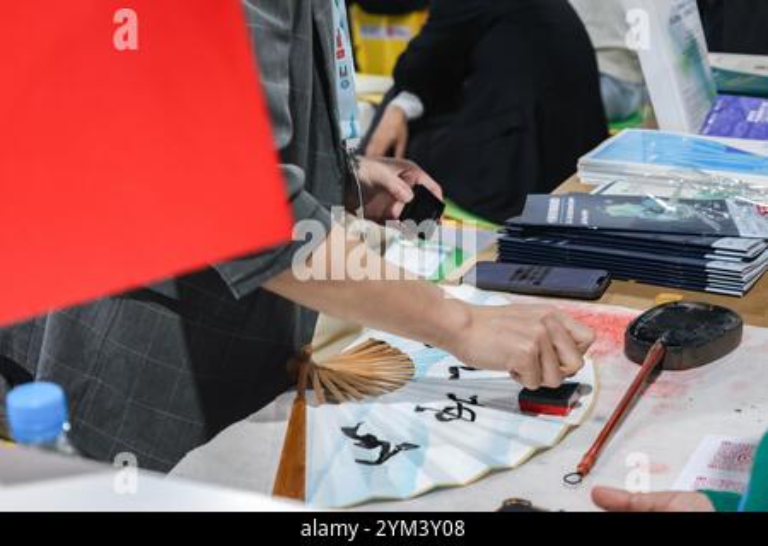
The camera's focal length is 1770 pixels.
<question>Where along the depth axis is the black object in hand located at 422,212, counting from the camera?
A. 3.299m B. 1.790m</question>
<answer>B.</answer>
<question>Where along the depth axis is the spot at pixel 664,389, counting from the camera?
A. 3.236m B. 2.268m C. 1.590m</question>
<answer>C.</answer>
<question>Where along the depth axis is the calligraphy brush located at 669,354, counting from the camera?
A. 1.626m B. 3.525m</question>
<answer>A.</answer>
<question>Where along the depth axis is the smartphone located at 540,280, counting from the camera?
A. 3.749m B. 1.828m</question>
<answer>B.</answer>
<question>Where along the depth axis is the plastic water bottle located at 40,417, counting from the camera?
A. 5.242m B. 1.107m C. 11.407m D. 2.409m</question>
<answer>B.</answer>
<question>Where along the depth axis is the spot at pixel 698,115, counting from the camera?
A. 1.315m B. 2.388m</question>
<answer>B.</answer>
